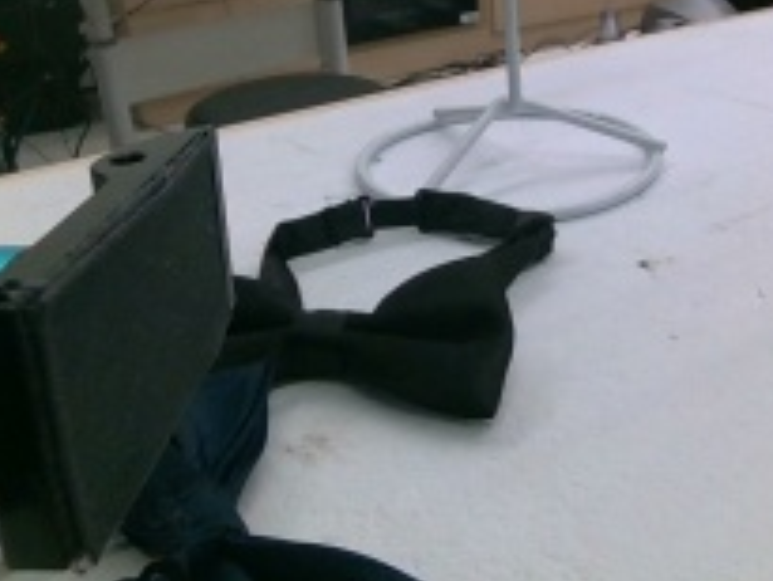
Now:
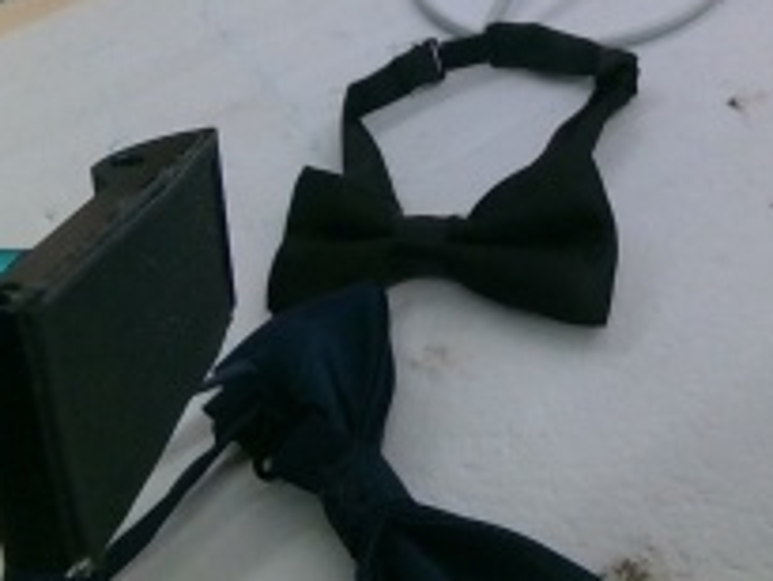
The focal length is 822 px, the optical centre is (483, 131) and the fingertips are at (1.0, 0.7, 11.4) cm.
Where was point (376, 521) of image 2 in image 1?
[205, 543]
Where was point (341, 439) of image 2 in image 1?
[190, 470]
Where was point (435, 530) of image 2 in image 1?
[264, 553]
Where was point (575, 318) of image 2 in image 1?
[464, 412]
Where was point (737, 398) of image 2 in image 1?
[623, 487]
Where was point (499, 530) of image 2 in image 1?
[341, 549]
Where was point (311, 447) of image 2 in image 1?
[156, 486]
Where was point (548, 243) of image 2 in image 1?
[445, 337]
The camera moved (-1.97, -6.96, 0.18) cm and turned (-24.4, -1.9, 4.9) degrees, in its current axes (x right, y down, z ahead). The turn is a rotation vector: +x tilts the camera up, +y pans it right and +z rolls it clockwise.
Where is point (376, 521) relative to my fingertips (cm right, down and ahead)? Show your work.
Same point in image 1: (205, 543)
Lens distortion: small
Corrected for the turn = (205, 543) rotated by (24.4, 1.9, -4.9) degrees = (282, 179)
Disparity in y = 179 - 521 = -342 px
Pixels from centre = 179 - 131 = 48 px
Depth = (focal length × move down - pixels from centre × move ahead) / disparity = (822 × (-6.96) - 48 × 0.18) / (-342) = (-5721.12 - 8.64) / (-342) = -5729.76 / (-342) = 16.8 cm
Right of the camera = (x - centre x) × depth / focal length = (376 - 483) × 16.8 / 822 = -2.2 cm
Down from the camera = (y - centre y) × depth / focal length = (521 - 131) × 16.8 / 822 = 8.0 cm
From the fingertips = (right, down, depth) - fingertips = (-2.2, 8.0, 16.8) - (1.0, 0.7, 11.4) = (-3.2, 7.3, 5.4) cm
Between the fingers? no
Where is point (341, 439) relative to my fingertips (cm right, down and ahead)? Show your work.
Same point in image 1: (190, 470)
Lens distortion: small
Corrected for the turn = (190, 470) rotated by (24.4, 1.9, -4.9) degrees = (256, 121)
Disparity in y = 121 - 439 = -318 px
Pixels from centre = 121 - 131 = -10 px
Depth = (focal length × move down - pixels from centre × move ahead) / disparity = (822 × (-6.96) - (-10) × 0.18) / (-318) = (-5721.12 - (-1.8)) / (-318) = -5719.32 / (-318) = 18.0 cm
Right of the camera = (x - centre x) × depth / focal length = (341 - 483) × 18.0 / 822 = -3.1 cm
Down from the camera = (y - centre y) × depth / focal length = (439 - 131) × 18.0 / 822 = 6.7 cm
From the fingertips = (right, down, depth) - fingertips = (-3.1, 6.7, 18.0) - (1.0, 0.7, 11.4) = (-4.1, 6.0, 6.6) cm
Between the fingers? no
